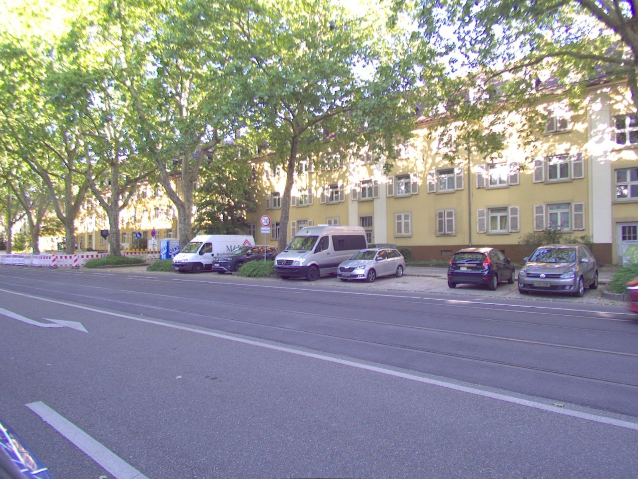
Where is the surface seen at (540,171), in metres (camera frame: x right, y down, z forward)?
(13.62, -4.09, 24.27)

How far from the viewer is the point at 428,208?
94.8ft

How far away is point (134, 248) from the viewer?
164ft

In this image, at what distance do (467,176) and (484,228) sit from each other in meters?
3.70

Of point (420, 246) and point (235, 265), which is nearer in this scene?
point (235, 265)

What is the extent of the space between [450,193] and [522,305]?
1939cm

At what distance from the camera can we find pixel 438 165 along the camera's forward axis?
2845 centimetres

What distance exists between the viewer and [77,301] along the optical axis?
11.2 meters

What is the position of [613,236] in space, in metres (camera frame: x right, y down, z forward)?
(16.30, -0.19, 21.89)

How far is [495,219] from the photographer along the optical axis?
2645 centimetres

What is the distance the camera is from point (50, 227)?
2643 inches

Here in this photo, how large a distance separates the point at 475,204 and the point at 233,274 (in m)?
16.6

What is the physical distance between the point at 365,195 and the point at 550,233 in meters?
13.8

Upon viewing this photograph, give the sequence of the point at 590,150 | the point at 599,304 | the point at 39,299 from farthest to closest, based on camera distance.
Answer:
the point at 590,150
the point at 39,299
the point at 599,304

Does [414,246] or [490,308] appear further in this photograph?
[414,246]

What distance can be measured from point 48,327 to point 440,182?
85.0 ft

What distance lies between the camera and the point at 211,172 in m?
37.5

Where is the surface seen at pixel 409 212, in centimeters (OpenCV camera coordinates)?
(684, -201, 2983)

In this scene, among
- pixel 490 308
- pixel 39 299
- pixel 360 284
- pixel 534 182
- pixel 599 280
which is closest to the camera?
pixel 490 308

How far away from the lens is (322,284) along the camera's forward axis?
17.6 meters

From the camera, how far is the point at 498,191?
1018 inches

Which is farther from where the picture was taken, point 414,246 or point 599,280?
point 414,246

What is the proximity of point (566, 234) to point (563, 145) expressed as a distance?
5.16 metres
